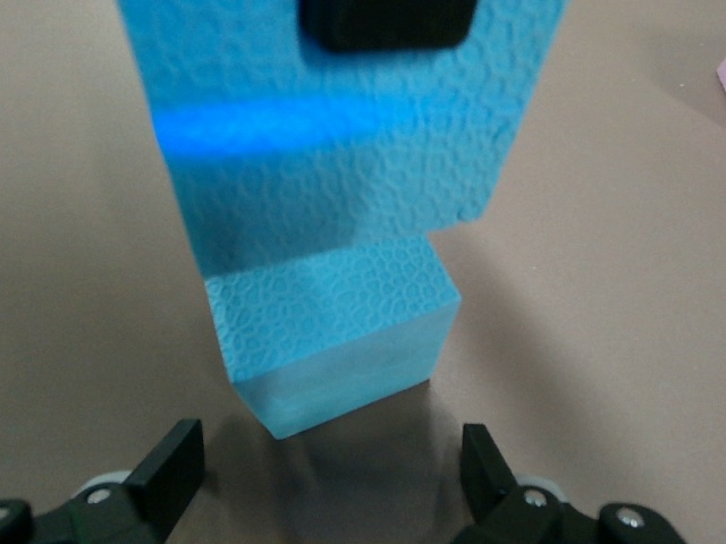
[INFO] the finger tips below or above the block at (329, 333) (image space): below
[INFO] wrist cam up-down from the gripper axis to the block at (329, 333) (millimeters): up: 52
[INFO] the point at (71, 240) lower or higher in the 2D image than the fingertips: higher
